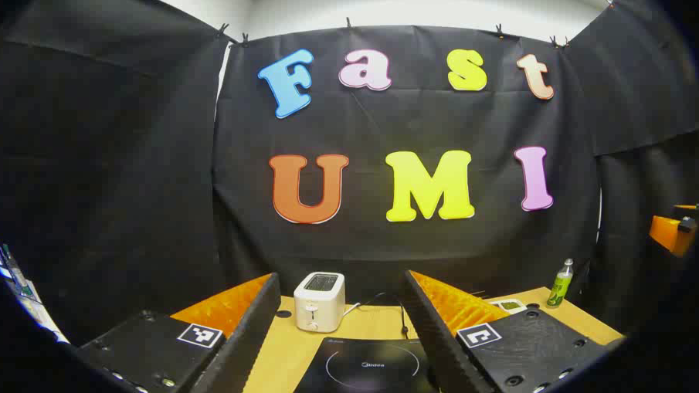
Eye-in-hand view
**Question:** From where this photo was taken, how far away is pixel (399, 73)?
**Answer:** Around 91.4 cm.

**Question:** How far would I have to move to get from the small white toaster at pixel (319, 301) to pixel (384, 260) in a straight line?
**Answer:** Around 38.2 cm, point to point.

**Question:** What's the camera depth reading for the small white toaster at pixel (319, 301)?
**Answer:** Maybe 59.0 cm.

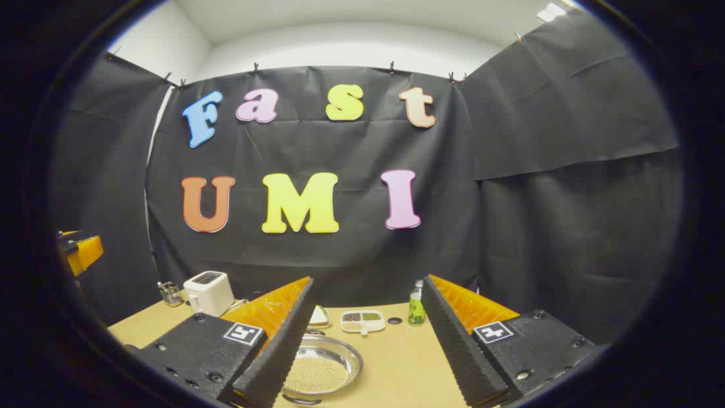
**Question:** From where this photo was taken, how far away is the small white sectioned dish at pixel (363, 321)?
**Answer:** Around 67.7 cm.

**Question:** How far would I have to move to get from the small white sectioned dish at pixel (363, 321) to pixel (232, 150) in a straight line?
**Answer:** Around 106.4 cm, point to point.

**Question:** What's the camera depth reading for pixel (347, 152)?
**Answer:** Maybe 102.2 cm.

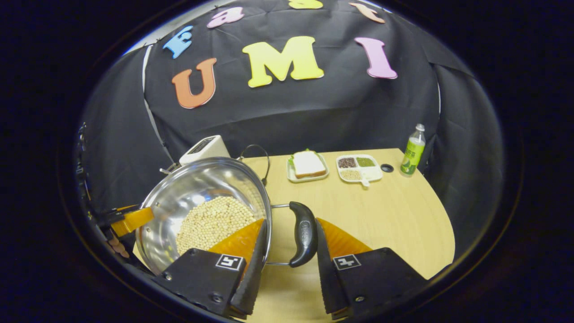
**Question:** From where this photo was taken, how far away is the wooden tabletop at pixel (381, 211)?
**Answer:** Around 32.2 cm.

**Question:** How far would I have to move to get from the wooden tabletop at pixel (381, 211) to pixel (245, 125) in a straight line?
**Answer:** Around 71.6 cm, point to point.

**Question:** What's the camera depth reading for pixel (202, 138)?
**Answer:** Maybe 70.6 cm.

